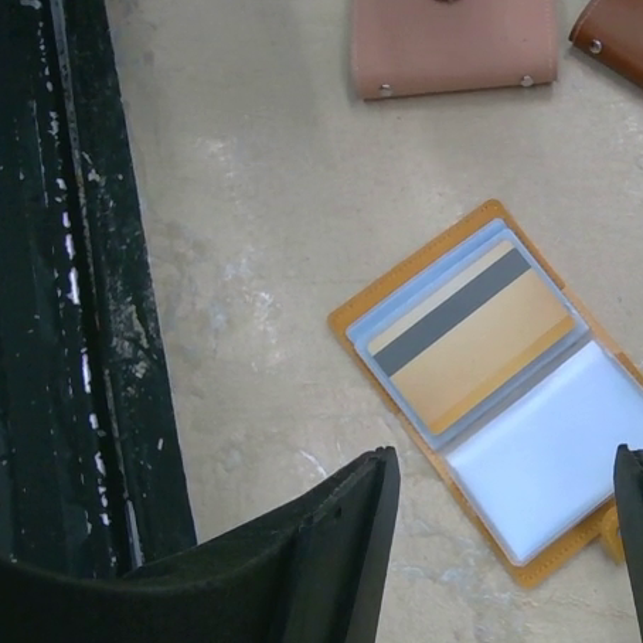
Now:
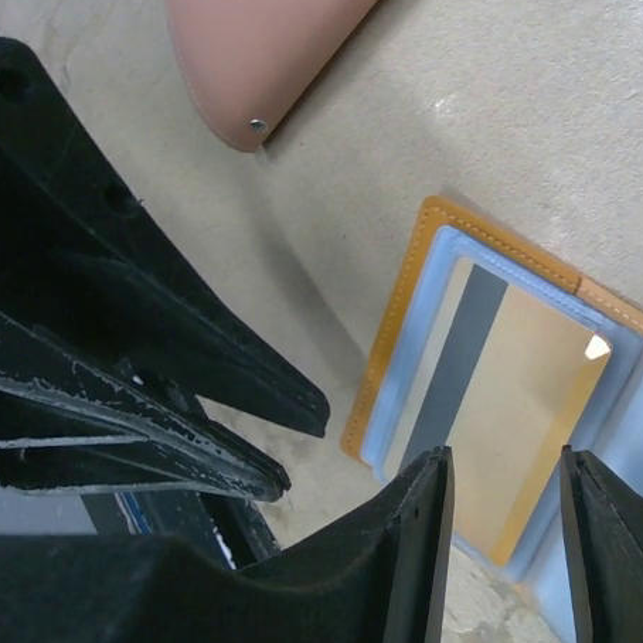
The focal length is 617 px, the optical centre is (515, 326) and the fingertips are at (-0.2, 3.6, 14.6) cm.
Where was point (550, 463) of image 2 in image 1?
[504, 377]
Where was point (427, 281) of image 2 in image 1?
[470, 243]
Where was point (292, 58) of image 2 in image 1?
[446, 75]
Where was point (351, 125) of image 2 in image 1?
[448, 131]
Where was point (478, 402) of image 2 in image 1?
[471, 327]
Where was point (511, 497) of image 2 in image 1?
[466, 391]
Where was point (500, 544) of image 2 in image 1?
[440, 420]
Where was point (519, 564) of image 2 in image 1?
[444, 438]
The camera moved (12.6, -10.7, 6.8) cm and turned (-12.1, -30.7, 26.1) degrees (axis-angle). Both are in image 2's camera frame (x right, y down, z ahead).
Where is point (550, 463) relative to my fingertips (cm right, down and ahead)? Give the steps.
In image 1: (504, 377)
Lens distortion: small
Without the rotation = (504, 377) rotated by (12.1, 30.7, -26.1) degrees = (852, 160)
Parallax in y = 160 − 463 = -303 px
Pixels from centre = 160 − 326 = -166 px
Depth = (focal length × move down − pixels from centre × move ahead) / parallax = (617 × (-10.7) − (-166) × 6.8) / (-303) = (-6601.9 − (-1128.8)) / (-303) = -5473.1 / (-303) = 18.1 cm
Right of the camera = (x − centre x) × depth / focal length = (550 − 515) × 18.1 / 617 = 1.0 cm
Down from the camera = (y − centre y) × depth / focal length = (463 − 326) × 18.1 / 617 = 4.0 cm
Offset = (right, down, depth) − fingertips = (1.0, 4.0, 18.1) − (-0.2, 3.6, 14.6) = (1.2, 0.4, 3.5) cm
Between the fingers? no
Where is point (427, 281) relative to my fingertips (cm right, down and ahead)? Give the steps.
In image 1: (470, 243)
Lens distortion: small
Without the rotation = (470, 243) rotated by (12.1, 30.7, -26.1) degrees = (745, 41)
Parallax in x = 745 − 427 = 318 px
Pixels from centre = 745 − 515 = 230 px
Depth = (focal length × move right − pixels from centre × move ahead) / parallax = (617 × 12.6 − 230 × 6.8) / 318 = (7774.2 − 1564) / 318 = 6210.2 / 318 = 19.5 cm
Right of the camera = (x − centre x) × depth / focal length = (427 − 515) × 19.5 / 617 = -2.8 cm
Down from the camera = (y − centre y) × depth / focal length = (281 − 326) × 19.5 / 617 = -1.4 cm
Offset = (right, down, depth) − fingertips = (-2.8, -1.4, 19.5) − (-0.2, 3.6, 14.6) = (-2.6, -5.0, 4.9) cm
Between the fingers? no
